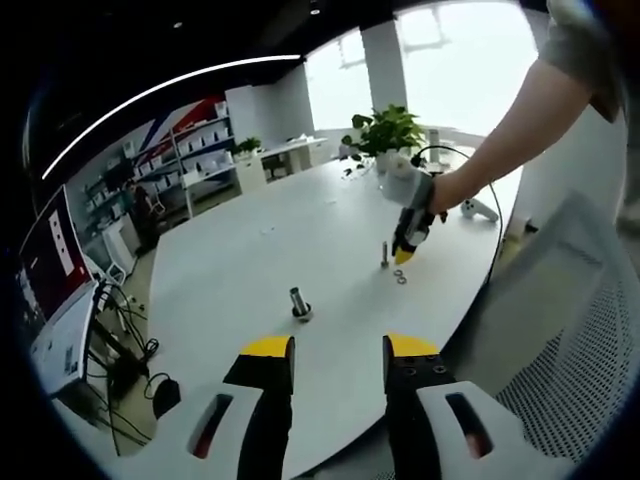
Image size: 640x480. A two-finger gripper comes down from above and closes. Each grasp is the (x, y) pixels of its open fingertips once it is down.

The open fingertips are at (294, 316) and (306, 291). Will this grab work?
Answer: Yes

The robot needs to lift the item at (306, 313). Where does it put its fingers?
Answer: [[287, 305], [311, 301]]

